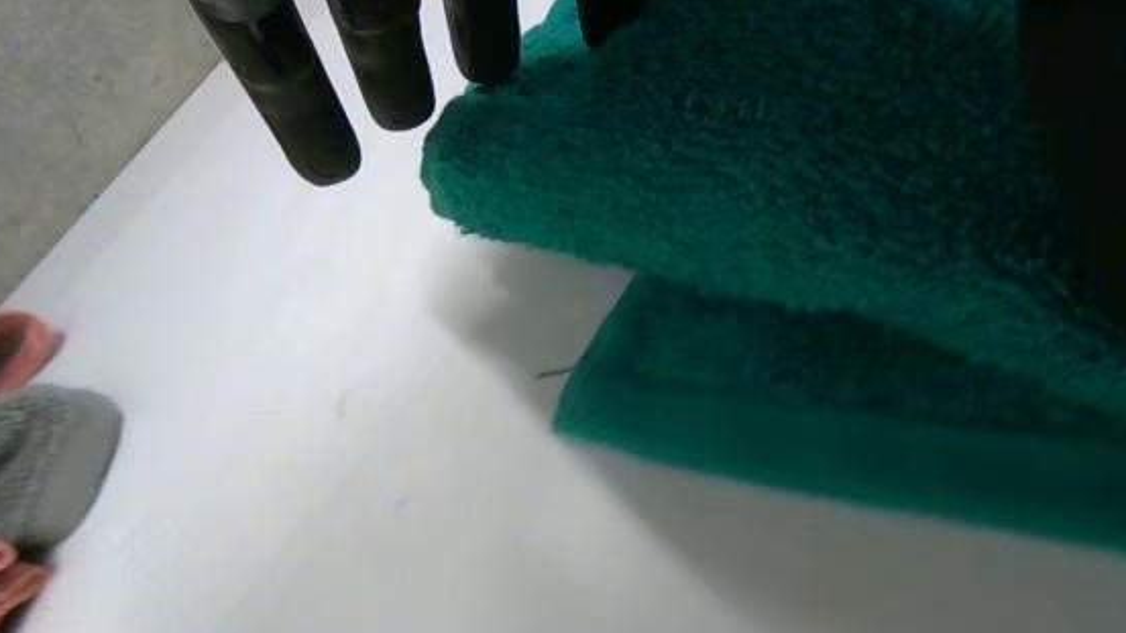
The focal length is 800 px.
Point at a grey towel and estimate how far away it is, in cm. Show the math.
Location: (53, 436)
Edges: (54, 387), (54, 544)
Apparent span = 544 - 387 = 157 px
Physical span ≈ 5.5 cm
Depth = focal length · physical span / apparent span = 800 · 5.5 / 157 = 28.0 cm
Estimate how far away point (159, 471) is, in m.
0.262
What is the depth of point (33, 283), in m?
0.558
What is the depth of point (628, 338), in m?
0.167
